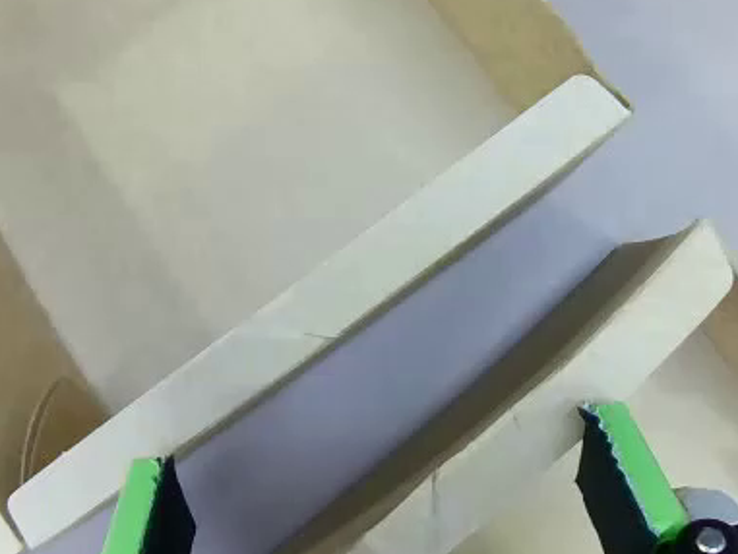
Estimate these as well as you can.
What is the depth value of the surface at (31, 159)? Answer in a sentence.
The depth of the surface at (31, 159) is 25.1 cm.
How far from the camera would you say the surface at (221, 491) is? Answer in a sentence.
The distance between the camera and the surface at (221, 491) comes out to 24.1 cm.
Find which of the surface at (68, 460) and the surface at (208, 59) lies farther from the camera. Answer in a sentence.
Seen from the camera, of the surface at (68, 460) and the surface at (208, 59) the further one is the surface at (208, 59).
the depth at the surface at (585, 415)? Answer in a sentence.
Relative to the camera, the surface at (585, 415) sits at a depth of 13.2 cm.
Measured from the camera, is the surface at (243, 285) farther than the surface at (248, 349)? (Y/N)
Y
